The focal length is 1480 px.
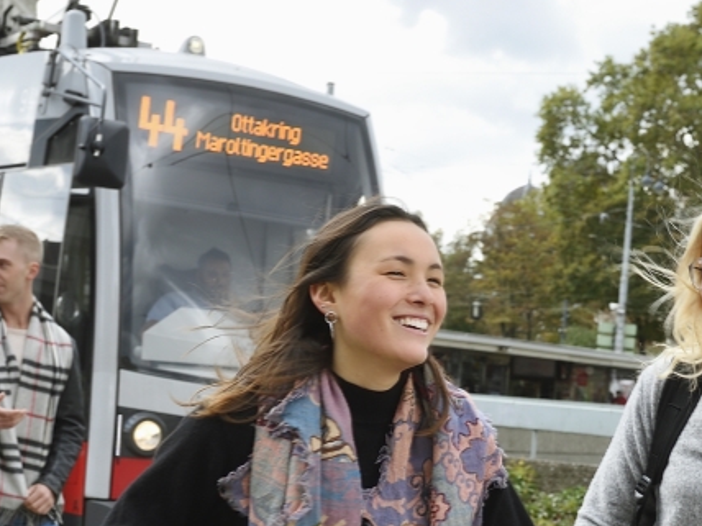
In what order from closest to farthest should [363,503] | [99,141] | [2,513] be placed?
[363,503] → [2,513] → [99,141]

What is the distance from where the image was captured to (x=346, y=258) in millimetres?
2540

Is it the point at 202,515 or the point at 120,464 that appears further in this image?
the point at 120,464

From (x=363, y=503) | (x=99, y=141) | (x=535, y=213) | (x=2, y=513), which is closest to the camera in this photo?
(x=363, y=503)

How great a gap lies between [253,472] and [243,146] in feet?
21.0

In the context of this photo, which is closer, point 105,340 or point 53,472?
point 53,472

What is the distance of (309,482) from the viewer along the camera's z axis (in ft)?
7.65

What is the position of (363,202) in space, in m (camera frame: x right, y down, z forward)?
(0.02, -0.11, 2.65)

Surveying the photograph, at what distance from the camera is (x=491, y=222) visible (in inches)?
1740

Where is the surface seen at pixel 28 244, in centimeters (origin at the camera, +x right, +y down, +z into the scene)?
(-120, -6, 576)

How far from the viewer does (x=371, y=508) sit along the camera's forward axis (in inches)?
93.5

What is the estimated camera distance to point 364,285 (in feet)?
8.11

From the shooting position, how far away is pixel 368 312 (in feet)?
8.07

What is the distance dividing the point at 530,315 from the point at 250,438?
1575 inches

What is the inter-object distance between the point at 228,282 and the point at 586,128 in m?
34.9

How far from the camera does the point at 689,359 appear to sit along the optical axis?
286cm

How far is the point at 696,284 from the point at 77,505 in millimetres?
5527

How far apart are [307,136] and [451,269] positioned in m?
35.0

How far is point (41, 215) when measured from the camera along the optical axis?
837cm

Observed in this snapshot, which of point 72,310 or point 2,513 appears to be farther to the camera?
point 72,310

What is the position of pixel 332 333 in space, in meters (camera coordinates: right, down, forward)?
(-0.03, 0.12, 2.58)

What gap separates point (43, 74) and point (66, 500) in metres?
2.50

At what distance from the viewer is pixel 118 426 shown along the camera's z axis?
7.91 m
